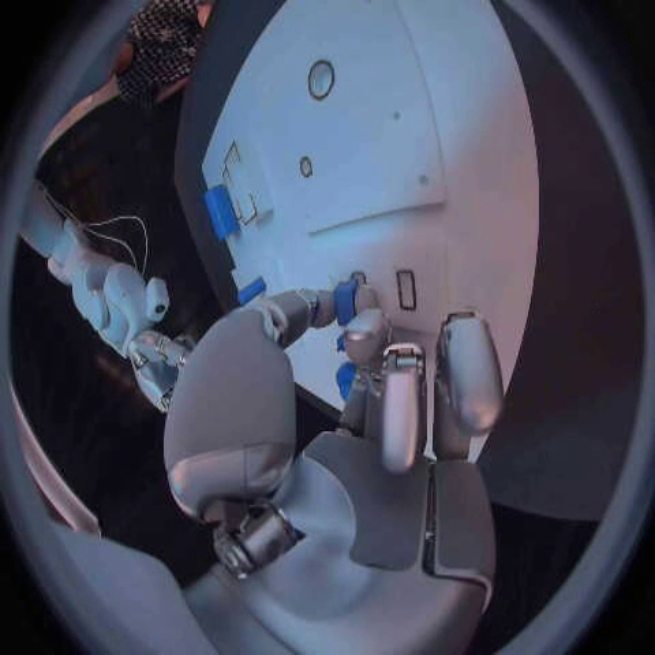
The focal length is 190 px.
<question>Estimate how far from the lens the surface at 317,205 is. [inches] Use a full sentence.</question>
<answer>Along the camera's viewing axis, the surface at 317,205 is 5.0 in out.</answer>
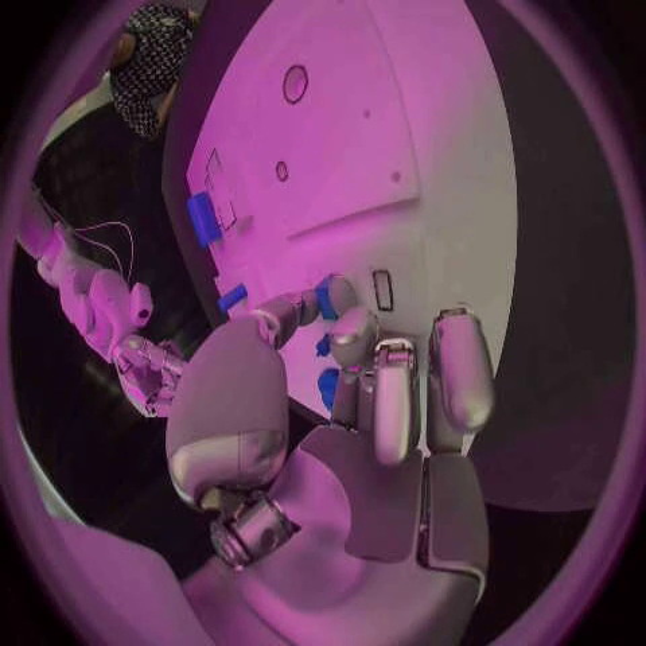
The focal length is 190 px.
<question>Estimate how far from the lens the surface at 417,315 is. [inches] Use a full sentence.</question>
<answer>Along the camera's viewing axis, the surface at 417,315 is 4.2 in out.</answer>
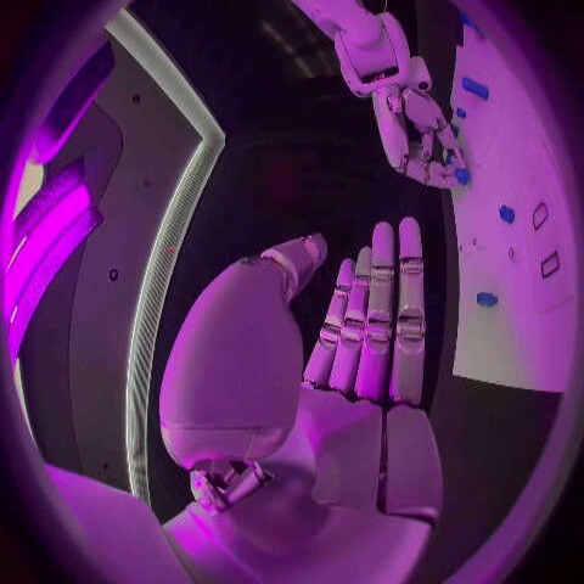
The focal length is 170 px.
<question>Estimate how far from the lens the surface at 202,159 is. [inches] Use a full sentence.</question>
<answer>Along the camera's viewing axis, the surface at 202,159 is 45.3 in out.</answer>
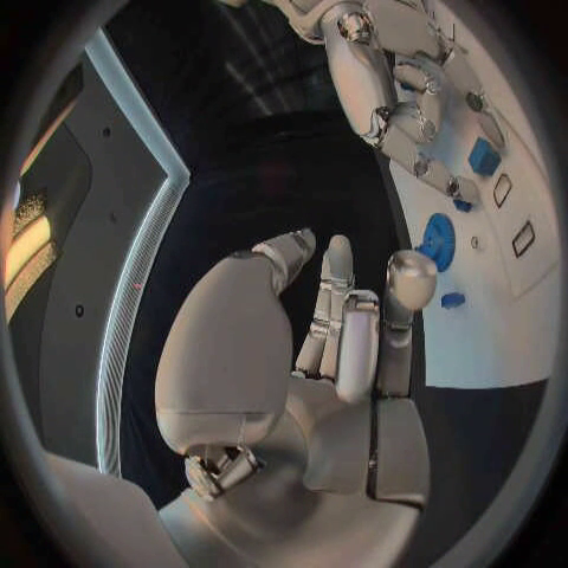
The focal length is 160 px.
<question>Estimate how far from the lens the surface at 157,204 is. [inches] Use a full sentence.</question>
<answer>Along the camera's viewing axis, the surface at 157,204 is 42.3 in out.</answer>
